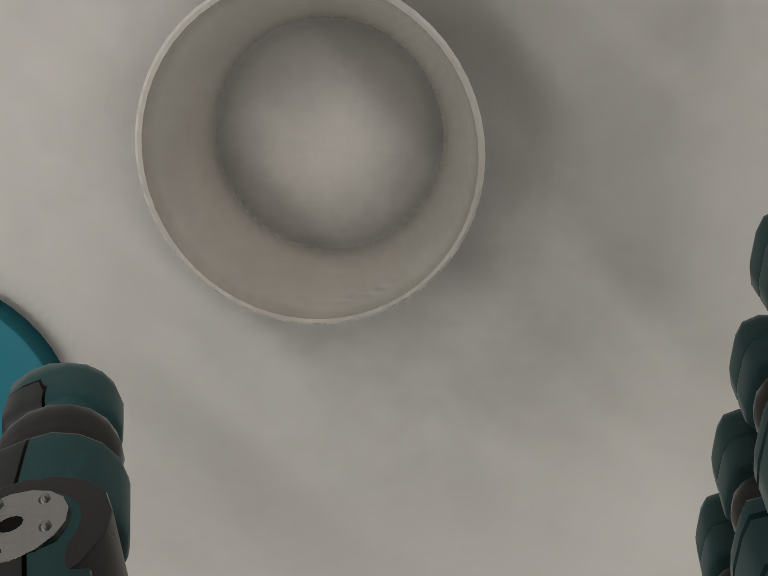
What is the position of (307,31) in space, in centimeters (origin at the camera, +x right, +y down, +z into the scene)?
(-2.6, -8.6, 20.8)

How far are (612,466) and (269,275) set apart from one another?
17.1cm

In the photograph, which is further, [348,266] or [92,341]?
[92,341]

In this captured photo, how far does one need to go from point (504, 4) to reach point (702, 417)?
0.183 meters

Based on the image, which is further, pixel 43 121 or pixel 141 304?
pixel 141 304

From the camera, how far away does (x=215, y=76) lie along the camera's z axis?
0.204 meters

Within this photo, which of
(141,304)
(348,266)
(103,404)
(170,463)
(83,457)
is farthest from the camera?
(170,463)

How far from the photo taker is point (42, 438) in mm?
133

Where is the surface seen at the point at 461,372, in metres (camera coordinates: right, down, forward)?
(0.032, 0.035, 0.255)

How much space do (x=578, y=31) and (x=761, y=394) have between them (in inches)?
5.16

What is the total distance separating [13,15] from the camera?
21.1cm

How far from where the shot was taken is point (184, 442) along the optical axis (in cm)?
27.1

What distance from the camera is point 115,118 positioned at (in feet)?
0.729

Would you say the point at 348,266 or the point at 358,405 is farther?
the point at 358,405

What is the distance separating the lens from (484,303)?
0.244m

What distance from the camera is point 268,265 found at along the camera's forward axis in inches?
8.39

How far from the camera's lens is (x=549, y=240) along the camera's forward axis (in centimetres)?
23.4

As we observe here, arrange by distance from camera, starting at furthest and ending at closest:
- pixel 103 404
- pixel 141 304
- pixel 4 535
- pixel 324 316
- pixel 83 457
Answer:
pixel 141 304 → pixel 324 316 → pixel 103 404 → pixel 83 457 → pixel 4 535

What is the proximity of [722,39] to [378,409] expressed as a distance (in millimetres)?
185

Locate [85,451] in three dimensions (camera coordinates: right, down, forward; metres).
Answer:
(-0.064, 0.035, 0.133)

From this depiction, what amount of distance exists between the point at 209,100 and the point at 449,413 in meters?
0.154

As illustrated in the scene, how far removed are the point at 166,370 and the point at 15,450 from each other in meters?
0.129

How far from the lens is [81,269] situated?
0.799 ft
